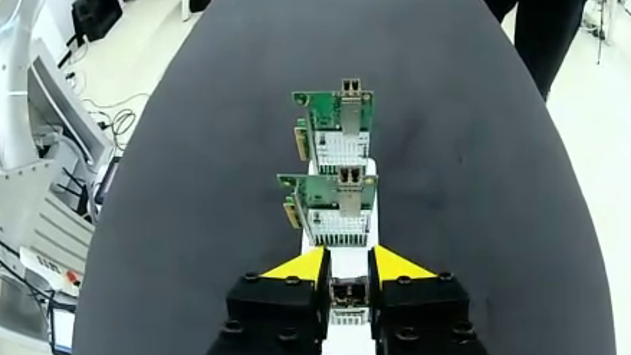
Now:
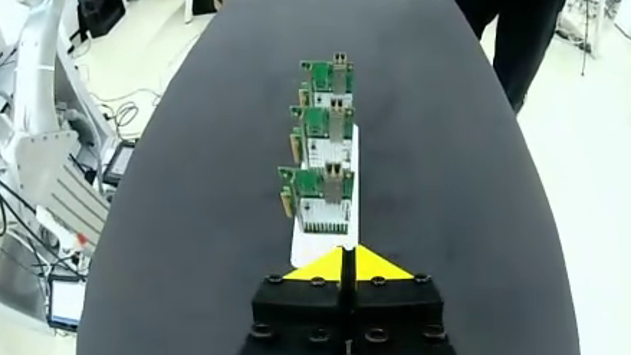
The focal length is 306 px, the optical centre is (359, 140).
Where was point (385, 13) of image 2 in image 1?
[397, 4]
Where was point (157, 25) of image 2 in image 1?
[155, 24]
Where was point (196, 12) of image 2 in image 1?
[193, 9]
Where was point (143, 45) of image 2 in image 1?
[140, 46]
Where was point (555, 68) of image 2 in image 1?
[570, 56]
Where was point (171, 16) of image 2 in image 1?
[169, 15]
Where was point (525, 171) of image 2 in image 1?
[572, 203]
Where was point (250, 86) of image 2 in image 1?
[237, 104]
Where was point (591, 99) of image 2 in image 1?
[608, 89]
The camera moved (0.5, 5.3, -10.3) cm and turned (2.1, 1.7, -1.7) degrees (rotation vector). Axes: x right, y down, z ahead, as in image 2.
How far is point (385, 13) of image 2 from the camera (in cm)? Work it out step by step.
In image 1: (397, 4)
Lens distortion: too large to triangulate
Depth by eye ~ 71.8 cm
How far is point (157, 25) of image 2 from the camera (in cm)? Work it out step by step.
In image 1: (155, 24)
Lens distortion: too large to triangulate
Depth by eye ~ 214.9 cm
